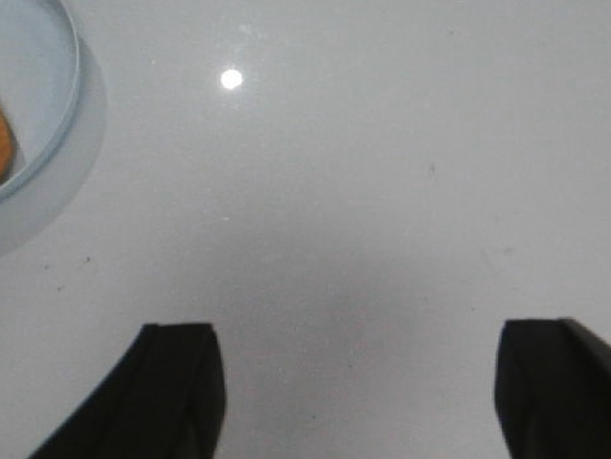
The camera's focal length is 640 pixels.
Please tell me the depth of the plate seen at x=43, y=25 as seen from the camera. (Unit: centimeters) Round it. 42 centimeters
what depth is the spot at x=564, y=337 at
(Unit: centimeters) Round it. 10 centimeters
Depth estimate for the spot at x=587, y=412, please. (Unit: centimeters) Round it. 9 centimeters
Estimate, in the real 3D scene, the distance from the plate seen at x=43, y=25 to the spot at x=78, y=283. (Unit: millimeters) 174 millimeters
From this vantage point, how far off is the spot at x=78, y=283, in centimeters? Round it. 36 centimeters
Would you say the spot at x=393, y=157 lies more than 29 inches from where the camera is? no
